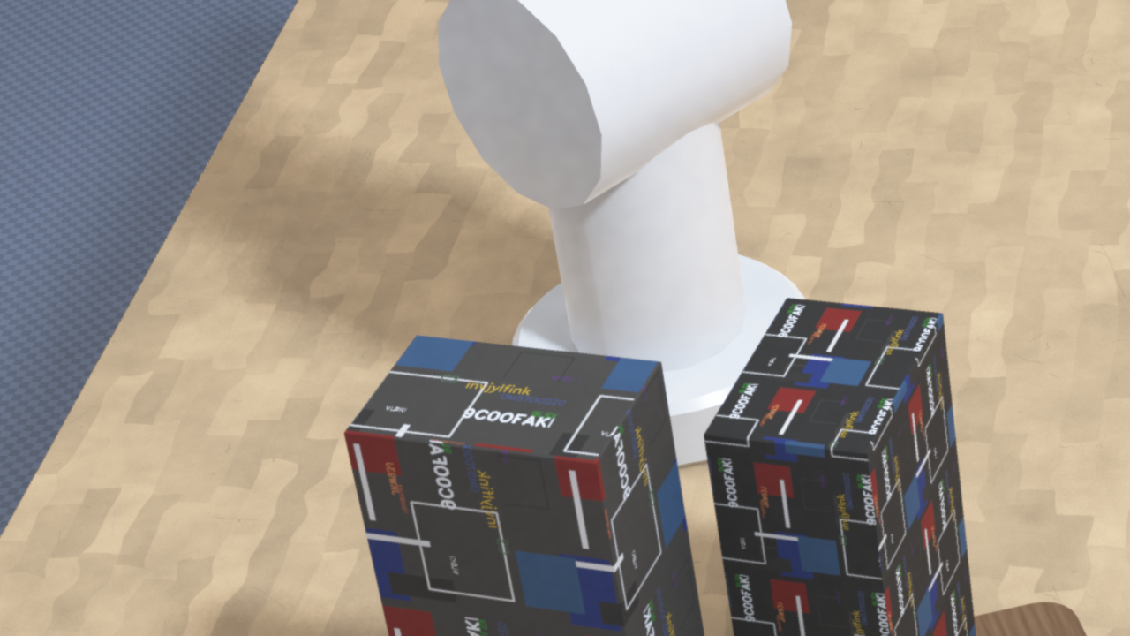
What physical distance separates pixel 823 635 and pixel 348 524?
30.5 cm

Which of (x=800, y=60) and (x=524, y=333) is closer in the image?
(x=524, y=333)

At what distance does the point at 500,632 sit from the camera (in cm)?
126.2

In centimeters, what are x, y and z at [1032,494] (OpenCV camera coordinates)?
(20.2, 7.6, 146.3)

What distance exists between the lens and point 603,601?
123.2 centimetres

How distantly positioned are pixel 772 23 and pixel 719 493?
0.906 feet

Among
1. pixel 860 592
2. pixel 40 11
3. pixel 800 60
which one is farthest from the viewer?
pixel 40 11

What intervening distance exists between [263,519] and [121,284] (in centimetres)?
156.5

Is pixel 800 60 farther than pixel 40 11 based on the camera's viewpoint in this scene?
No

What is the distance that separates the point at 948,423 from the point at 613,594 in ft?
0.561

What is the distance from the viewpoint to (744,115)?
69.90 inches

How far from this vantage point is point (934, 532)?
131.6 cm

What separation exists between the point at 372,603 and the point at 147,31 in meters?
2.093

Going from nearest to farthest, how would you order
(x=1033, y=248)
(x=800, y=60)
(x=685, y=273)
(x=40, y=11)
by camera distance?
1. (x=685, y=273)
2. (x=1033, y=248)
3. (x=800, y=60)
4. (x=40, y=11)

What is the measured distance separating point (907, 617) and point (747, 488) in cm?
8.8

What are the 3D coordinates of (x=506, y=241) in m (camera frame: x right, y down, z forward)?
(-0.030, -0.038, 1.704)

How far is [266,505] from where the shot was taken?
5.054 feet

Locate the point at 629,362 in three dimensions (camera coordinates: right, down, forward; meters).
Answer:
(0.024, 0.016, 1.245)

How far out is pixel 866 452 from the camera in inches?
48.39

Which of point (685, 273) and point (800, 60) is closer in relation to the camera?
point (685, 273)

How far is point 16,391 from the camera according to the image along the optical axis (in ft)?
9.656

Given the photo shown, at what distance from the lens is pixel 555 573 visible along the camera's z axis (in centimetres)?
123.4

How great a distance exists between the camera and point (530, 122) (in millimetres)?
1448
